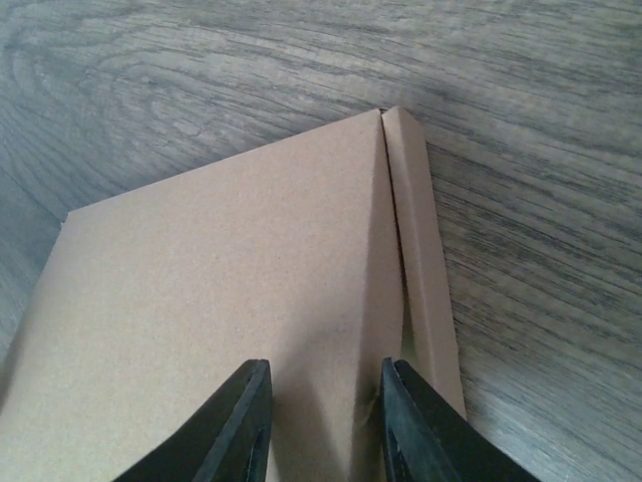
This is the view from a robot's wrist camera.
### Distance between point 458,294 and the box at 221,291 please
8.4 centimetres

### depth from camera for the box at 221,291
12.6 centimetres

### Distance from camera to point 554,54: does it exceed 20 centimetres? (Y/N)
N

